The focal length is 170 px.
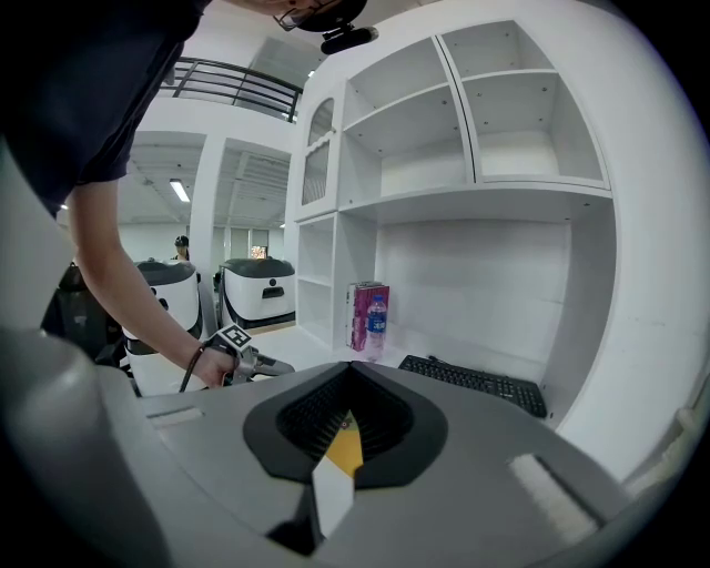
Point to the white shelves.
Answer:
(466, 133)

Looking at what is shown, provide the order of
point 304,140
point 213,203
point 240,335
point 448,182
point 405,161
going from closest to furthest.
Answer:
point 240,335 → point 448,182 → point 405,161 → point 304,140 → point 213,203

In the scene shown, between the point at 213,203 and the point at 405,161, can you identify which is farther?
the point at 213,203

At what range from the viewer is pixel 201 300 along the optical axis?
1280 millimetres

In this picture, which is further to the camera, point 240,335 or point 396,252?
point 396,252

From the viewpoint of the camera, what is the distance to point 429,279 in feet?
1.956

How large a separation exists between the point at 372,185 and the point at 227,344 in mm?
713

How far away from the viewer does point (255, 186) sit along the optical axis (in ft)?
8.619

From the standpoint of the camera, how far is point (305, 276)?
0.734 meters

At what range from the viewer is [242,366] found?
0.264 meters

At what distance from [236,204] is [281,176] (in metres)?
2.103

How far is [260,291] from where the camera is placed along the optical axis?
1.038 metres

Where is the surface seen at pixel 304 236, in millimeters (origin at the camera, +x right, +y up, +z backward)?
(-228, 213, -737)

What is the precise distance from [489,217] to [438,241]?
7.50 inches

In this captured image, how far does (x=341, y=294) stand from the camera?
1.940 feet

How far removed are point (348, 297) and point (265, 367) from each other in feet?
1.200

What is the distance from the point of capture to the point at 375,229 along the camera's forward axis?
0.679 meters

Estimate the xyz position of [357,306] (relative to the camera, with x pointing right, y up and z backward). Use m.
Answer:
(0.012, -0.083, -0.584)
